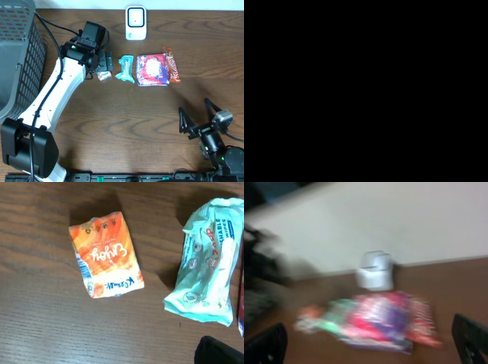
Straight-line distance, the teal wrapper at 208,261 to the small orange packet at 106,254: 9.0 centimeters.
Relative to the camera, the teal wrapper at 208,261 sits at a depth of 22.3 centimeters.
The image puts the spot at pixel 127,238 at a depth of 21.1 centimeters.
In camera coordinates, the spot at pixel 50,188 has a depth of 22.7 centimeters.
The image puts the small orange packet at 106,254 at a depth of 20.7 centimeters.
